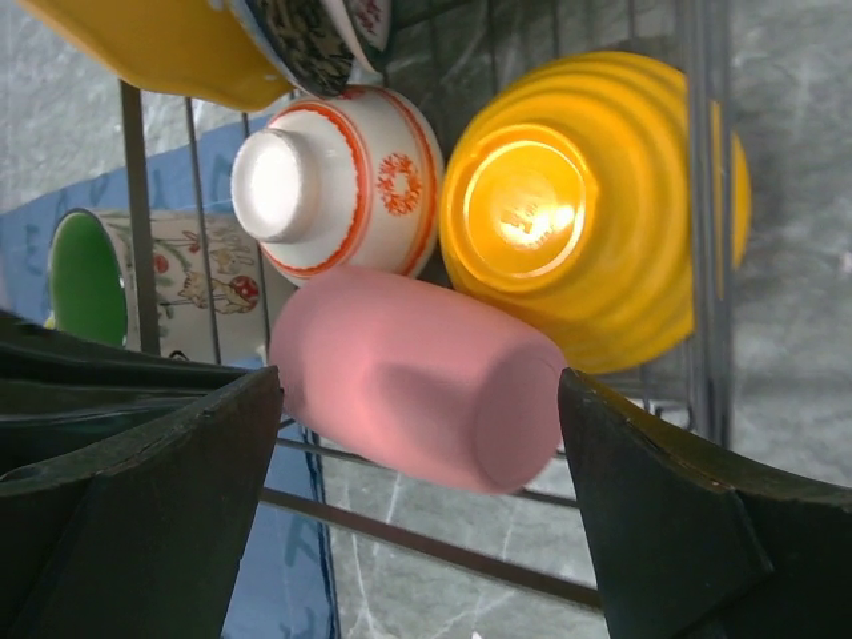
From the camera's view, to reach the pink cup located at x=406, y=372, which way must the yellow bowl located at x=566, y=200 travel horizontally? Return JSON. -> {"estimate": "left"}
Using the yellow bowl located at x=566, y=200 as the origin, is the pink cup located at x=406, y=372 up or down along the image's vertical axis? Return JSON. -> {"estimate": "down"}
